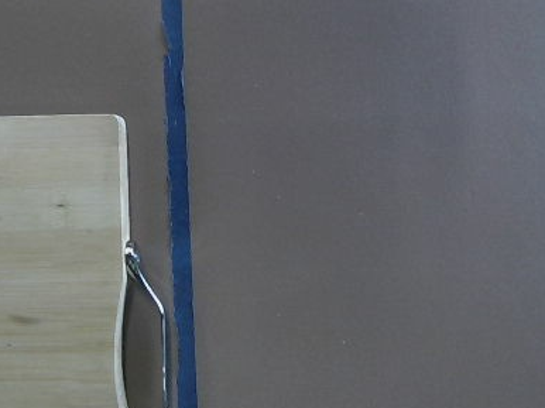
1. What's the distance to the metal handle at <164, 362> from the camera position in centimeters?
Approximately 33.0 cm.
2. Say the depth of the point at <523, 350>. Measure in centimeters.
Approximately 33.4 cm.
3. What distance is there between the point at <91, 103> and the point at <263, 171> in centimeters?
Approximately 9.3 cm.
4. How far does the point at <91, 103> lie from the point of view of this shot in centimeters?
Approximately 32.5 cm.
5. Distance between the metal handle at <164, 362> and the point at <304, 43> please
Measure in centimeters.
Approximately 17.5 cm.
